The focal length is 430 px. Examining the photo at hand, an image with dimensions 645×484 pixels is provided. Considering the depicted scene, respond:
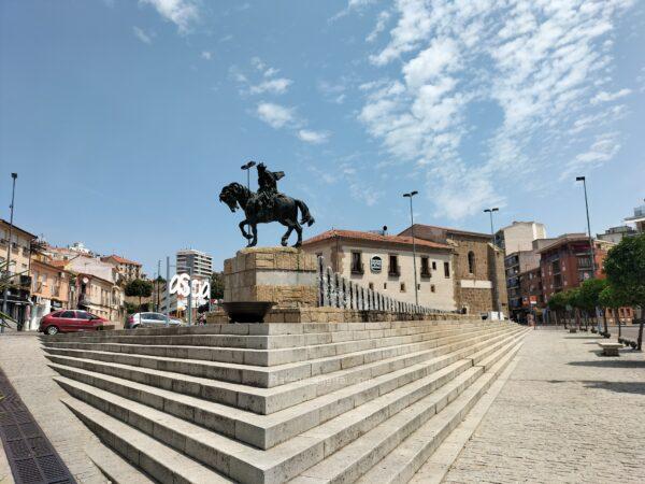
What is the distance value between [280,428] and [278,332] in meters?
1.91

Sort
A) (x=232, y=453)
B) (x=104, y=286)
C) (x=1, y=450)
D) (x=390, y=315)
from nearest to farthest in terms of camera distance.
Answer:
(x=232, y=453), (x=1, y=450), (x=390, y=315), (x=104, y=286)

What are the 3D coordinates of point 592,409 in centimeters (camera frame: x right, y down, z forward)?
(458, 283, 720)

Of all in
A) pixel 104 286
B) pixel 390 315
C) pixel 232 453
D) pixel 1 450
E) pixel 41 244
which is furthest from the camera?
pixel 104 286

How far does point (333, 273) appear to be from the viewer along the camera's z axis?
10.7 meters

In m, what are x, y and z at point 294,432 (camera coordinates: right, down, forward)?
(-0.25, 1.69, 3.76)

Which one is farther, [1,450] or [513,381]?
[513,381]

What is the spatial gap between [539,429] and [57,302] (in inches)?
1959

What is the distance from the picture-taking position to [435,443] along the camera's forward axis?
4.93 m

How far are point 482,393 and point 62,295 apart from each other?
49.0 m

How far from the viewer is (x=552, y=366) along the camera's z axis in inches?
540

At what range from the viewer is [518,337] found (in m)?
29.2

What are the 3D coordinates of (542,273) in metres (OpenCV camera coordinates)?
(38.00, 5.48, 73.50)

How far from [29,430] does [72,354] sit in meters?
5.62

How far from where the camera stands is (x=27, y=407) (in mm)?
6828

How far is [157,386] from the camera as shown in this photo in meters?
5.78

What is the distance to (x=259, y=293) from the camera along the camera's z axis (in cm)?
963

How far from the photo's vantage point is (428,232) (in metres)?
46.1

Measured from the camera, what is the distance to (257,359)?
4703 mm

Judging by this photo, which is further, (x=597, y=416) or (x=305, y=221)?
(x=305, y=221)

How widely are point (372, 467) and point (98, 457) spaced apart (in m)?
2.99

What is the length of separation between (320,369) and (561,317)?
78.6 meters

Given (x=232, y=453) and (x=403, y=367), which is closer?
(x=232, y=453)
